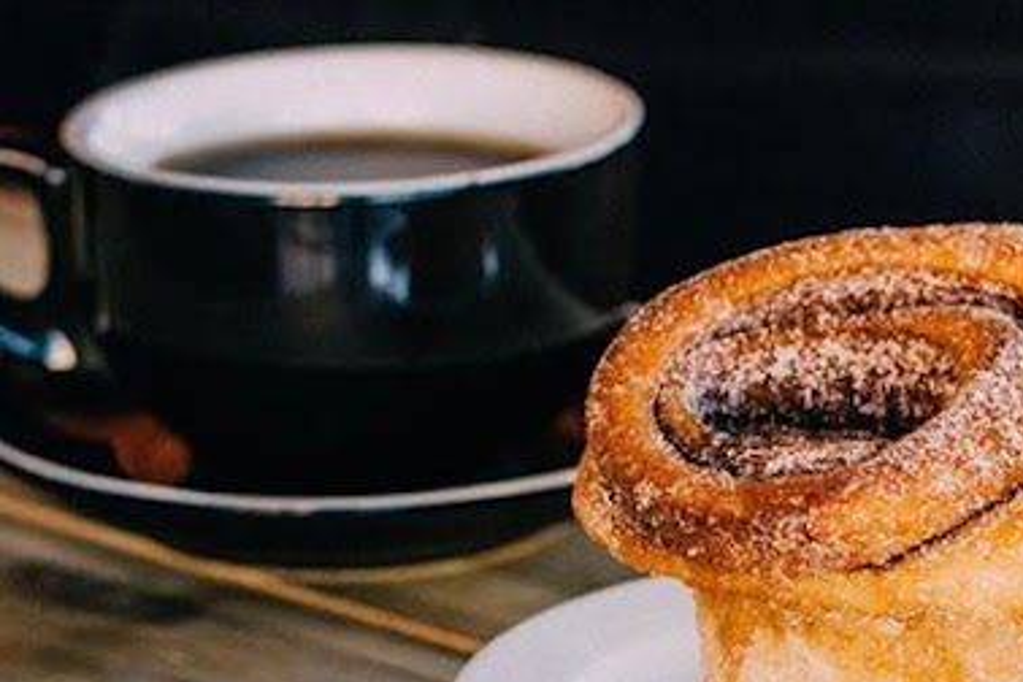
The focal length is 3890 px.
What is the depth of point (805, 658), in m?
0.516
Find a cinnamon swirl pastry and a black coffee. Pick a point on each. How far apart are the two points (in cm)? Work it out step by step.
Cinnamon swirl pastry: at (921, 512), depth ≈ 48.8 cm
Black coffee: at (347, 155), depth ≈ 68.3 cm
Offset across the image ≈ 10.5 cm
Depth offset = 68.3 − 48.8 = 19.5 cm
Total distance = √(offset across the image² + depth offset²) = √(10.5² + 19.5²) = 22.1 cm
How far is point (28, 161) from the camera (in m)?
0.653
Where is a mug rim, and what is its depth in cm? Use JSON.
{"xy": [364, 190], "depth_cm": 60.9}
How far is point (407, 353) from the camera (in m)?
0.621
